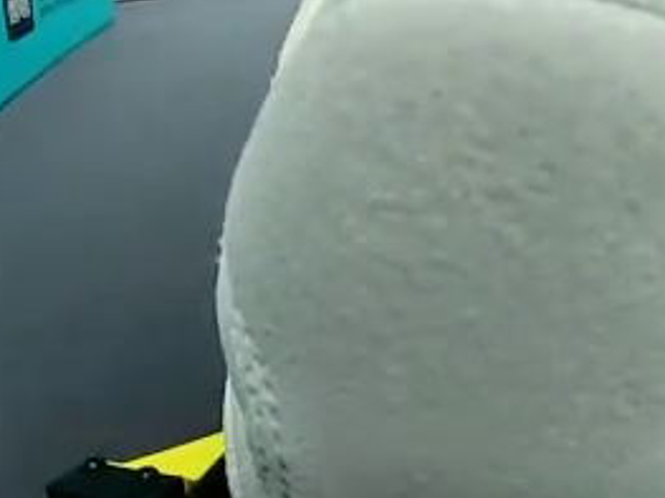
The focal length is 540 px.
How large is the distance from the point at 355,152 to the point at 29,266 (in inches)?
8.98

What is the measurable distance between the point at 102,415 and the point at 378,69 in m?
0.153

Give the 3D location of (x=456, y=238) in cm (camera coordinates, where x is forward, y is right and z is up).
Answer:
(4.2, 1.0, 0.1)

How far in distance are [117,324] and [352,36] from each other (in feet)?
0.569

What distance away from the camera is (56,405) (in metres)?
0.158

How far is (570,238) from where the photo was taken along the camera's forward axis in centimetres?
3.9

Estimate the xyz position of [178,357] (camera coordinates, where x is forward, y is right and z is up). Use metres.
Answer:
(0.175, -0.054, -0.037)

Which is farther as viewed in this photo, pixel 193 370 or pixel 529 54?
pixel 193 370

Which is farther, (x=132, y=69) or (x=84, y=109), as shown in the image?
(x=132, y=69)

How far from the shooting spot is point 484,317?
4.2 cm

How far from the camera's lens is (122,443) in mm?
147

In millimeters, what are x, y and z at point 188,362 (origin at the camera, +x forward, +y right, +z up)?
(173, -49, -38)

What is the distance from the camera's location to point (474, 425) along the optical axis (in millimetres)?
44

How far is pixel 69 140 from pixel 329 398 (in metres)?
0.349

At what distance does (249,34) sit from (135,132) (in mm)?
251

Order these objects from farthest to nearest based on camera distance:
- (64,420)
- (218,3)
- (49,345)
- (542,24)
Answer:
(218,3) → (49,345) → (64,420) → (542,24)

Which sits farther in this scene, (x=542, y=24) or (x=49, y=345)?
(x=49, y=345)

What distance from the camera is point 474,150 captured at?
0.041m

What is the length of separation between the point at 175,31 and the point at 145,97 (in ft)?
0.764

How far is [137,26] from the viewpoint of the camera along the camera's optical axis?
62.7 centimetres

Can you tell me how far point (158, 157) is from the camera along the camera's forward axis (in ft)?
0.982

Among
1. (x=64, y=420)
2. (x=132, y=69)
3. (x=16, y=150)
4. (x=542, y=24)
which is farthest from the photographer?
(x=132, y=69)

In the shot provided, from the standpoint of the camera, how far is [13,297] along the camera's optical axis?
8.00 inches
